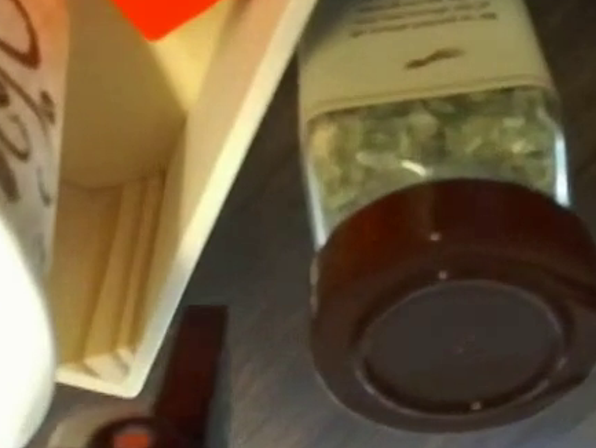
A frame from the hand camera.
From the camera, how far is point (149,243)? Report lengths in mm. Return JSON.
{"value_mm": 229}
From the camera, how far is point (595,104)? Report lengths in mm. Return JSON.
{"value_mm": 247}
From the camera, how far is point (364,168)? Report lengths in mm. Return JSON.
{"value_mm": 152}
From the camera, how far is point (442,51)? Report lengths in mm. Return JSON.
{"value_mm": 166}
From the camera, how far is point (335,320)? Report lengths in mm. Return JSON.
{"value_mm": 146}
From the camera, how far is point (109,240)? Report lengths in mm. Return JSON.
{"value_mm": 241}
